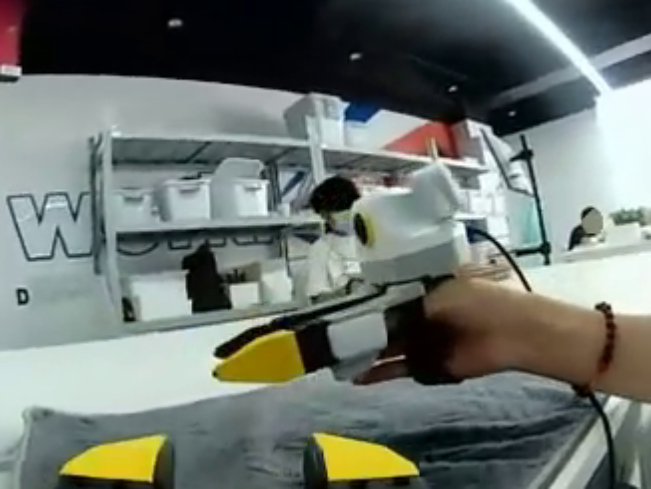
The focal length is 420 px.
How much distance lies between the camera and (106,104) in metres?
2.745

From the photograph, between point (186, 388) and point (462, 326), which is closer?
point (462, 326)

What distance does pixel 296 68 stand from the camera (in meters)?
3.541

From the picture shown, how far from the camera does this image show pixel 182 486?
219 millimetres

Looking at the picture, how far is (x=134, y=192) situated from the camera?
2.360 metres

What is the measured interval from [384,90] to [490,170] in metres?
1.748

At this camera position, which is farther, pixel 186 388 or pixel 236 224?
pixel 236 224

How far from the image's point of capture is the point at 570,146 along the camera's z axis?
17.660ft

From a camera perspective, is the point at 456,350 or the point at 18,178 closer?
the point at 456,350

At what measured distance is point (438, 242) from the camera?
26.9cm

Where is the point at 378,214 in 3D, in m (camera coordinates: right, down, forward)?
(0.036, -0.020, 0.285)

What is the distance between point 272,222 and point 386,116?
8.535 feet

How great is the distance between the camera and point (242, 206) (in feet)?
8.498

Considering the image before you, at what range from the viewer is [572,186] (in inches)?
211.67

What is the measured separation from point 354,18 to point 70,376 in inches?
130.06

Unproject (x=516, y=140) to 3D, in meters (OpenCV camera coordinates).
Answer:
(3.023, -1.565, 5.959)

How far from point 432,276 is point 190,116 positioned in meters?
3.296
